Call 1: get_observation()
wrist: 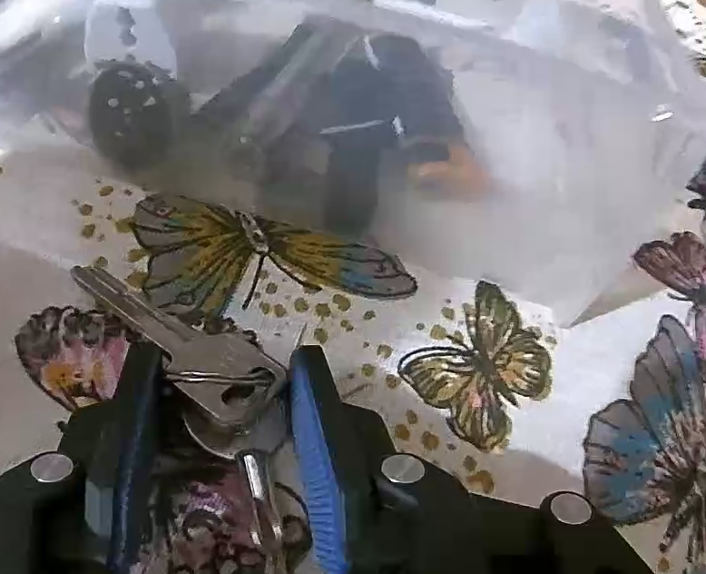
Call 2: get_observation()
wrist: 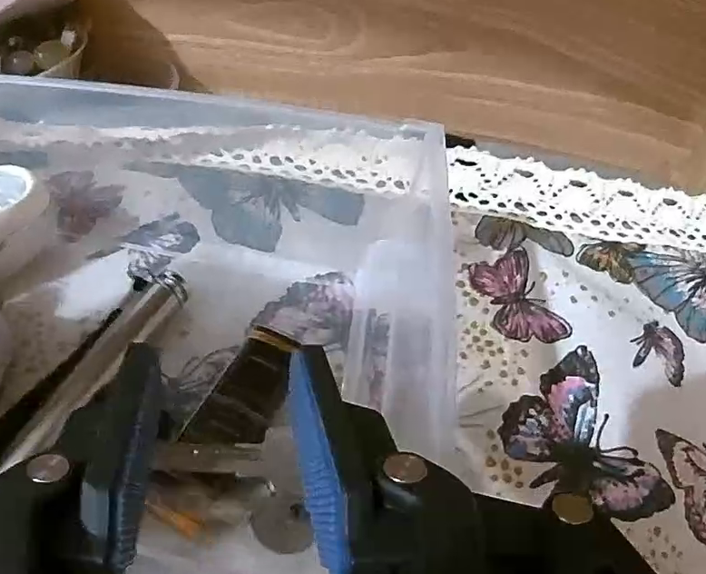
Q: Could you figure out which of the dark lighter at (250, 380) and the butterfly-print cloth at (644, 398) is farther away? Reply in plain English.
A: I think the butterfly-print cloth.
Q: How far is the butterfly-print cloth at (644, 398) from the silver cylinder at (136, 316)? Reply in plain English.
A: 21.4 cm or so.
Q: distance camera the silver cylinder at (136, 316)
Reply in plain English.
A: 19.4 cm from the camera.
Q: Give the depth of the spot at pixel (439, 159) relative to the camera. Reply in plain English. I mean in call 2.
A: The depth is 18.2 cm.
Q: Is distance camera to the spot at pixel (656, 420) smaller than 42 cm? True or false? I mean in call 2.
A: true
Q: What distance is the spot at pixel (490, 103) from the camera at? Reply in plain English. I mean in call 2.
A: Depth: 34.0 cm.
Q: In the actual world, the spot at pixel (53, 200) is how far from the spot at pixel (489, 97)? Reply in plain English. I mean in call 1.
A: I'd say 12.5 cm.
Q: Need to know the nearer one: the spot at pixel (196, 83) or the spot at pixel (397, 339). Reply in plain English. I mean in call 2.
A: It looks like the spot at pixel (397, 339) is nearer.
